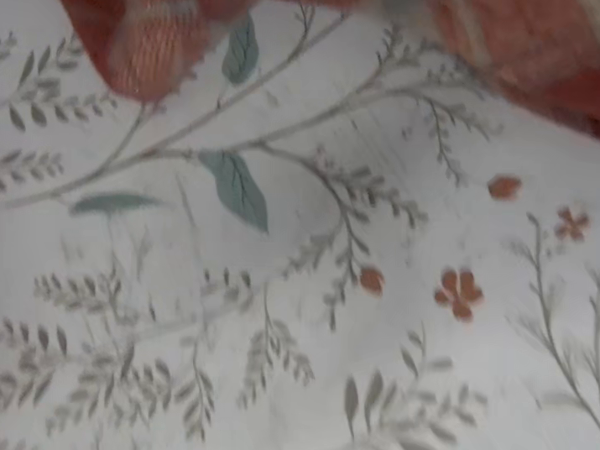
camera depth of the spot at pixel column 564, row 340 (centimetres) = 18.6
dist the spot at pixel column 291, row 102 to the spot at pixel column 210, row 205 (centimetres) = 5.1
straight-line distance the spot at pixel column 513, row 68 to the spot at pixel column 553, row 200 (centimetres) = 4.9
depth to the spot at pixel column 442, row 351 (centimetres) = 19.8
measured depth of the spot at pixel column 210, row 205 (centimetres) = 23.8
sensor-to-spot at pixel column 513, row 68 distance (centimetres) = 18.1
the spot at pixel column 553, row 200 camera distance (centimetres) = 19.7
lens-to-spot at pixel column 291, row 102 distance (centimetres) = 23.8
